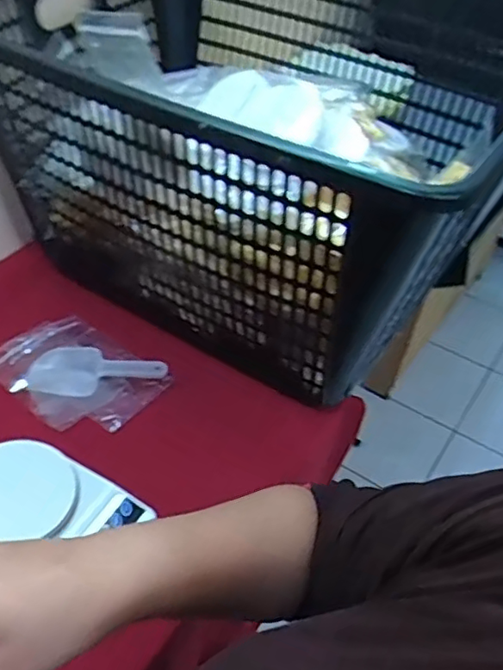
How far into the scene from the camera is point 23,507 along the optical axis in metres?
0.543

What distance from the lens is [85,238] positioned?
27.59 inches

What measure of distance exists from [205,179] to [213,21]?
0.502 metres

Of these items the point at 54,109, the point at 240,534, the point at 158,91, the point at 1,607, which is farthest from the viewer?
the point at 54,109

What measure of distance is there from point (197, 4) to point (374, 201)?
63.6 cm

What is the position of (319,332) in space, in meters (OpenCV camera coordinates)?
(0.062, 0.000, 0.585)

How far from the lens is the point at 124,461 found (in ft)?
2.111

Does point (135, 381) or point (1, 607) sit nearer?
point (1, 607)

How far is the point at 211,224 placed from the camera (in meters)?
0.552

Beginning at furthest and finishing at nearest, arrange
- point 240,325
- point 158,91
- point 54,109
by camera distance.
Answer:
point 240,325 → point 54,109 → point 158,91

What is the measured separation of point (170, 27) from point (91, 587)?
841mm

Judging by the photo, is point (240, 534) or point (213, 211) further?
point (213, 211)

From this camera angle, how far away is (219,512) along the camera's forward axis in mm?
385

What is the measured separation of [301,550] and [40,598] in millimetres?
183

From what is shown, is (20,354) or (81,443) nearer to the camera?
(81,443)

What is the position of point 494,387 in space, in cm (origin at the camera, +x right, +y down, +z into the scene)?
(75.9, 17.4, 201.0)

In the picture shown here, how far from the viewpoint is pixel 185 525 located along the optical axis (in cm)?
35.5

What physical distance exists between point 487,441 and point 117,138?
64.68 inches

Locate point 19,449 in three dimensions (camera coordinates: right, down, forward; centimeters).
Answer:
(-22.6, 11.1, 57.7)

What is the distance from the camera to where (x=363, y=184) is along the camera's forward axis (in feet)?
1.407

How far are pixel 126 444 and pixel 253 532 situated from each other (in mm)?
302

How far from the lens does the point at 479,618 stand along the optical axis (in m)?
0.240

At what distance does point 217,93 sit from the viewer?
2.034ft
